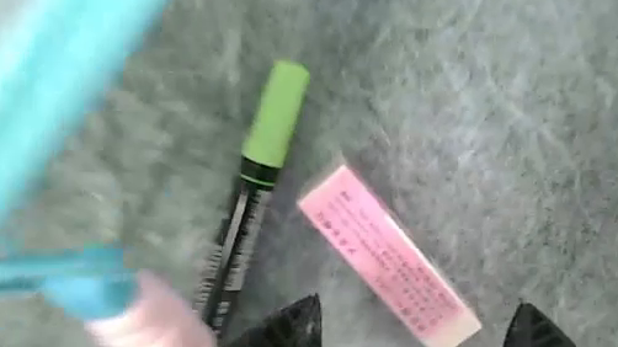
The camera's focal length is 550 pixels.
From one end to the other, the pink rectangular eraser is roughly 6.3 cm.
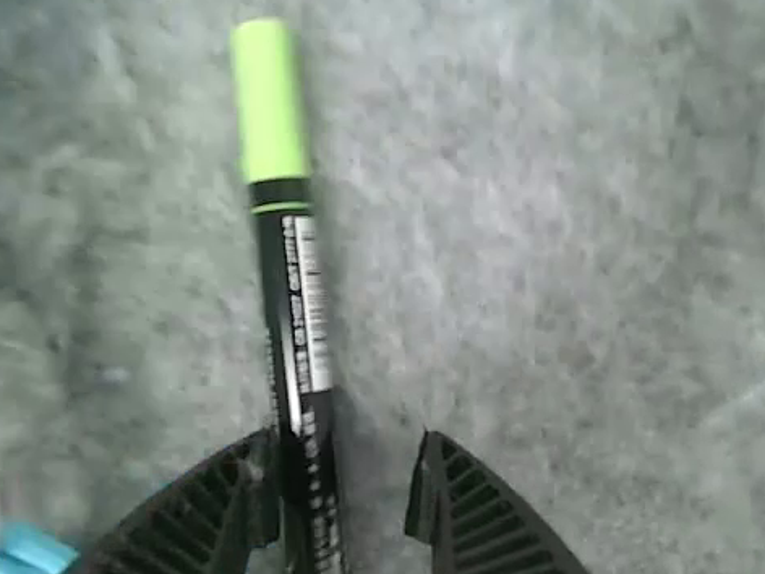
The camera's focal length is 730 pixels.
From one end to the other, the lime-green cap @ (271, 122) is roughly 2.7 cm.
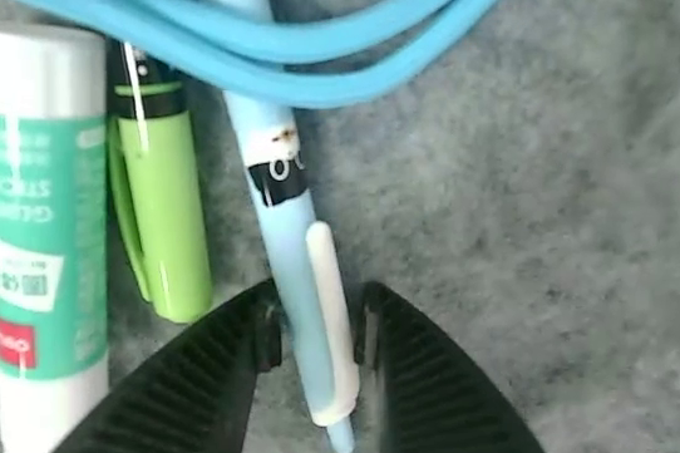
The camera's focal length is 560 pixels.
From one end to the other, the green highlighter is roughly 5.0 cm.
